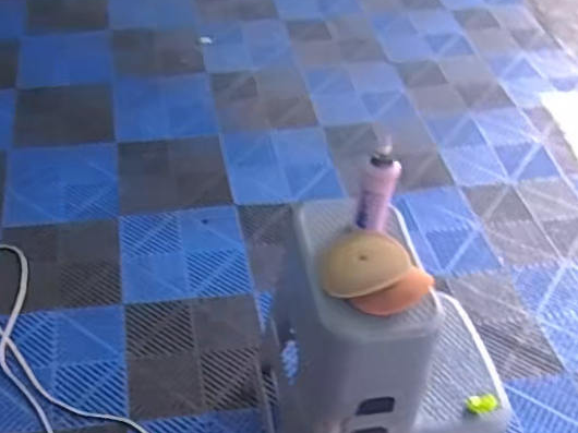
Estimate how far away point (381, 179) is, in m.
1.032
